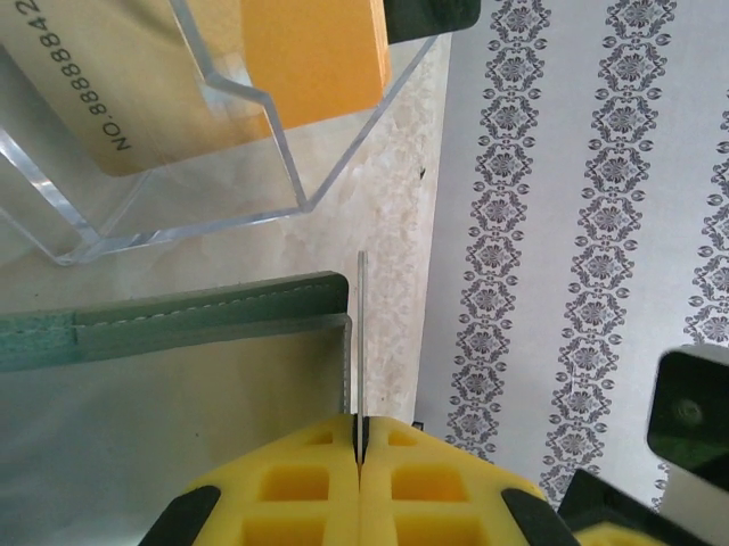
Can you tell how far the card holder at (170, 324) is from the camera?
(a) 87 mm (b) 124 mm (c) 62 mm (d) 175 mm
a
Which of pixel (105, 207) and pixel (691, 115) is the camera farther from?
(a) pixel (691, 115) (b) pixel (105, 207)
a
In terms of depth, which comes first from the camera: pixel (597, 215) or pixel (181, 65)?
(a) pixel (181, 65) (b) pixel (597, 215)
a
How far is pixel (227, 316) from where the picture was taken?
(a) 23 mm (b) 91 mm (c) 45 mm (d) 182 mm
b
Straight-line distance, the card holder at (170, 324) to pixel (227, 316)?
11 mm.
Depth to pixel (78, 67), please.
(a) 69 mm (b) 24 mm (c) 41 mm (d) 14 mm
a
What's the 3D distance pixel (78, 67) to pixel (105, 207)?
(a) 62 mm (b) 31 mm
b
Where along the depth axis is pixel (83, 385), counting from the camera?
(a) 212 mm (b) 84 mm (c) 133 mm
b
